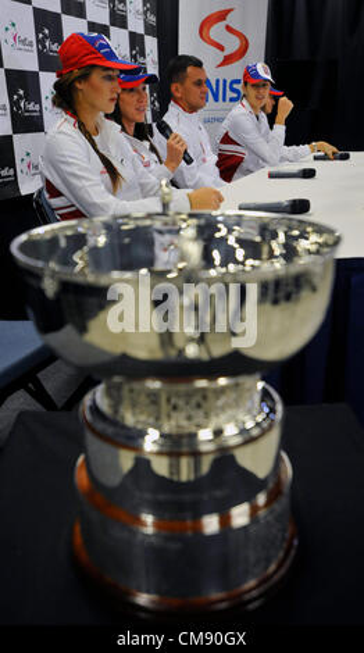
How far is the trophy base at (186, 605) to point (134, 403), in m?
0.276 m
Is the trophy base at (186, 605) less than 0.48 m away from where the picture was taken? Return a boolean.
False
If you stretched a string from the handheld microphone at (278, 206) straight to the silver trophy at (181, 393), how long would it be, in m?
1.917 m
Give me the range from the camera to the silver trophy. [m]
1.051 m
So how far away from us is the handheld microphone at (278, 206) in this picture, in m?
2.864 m
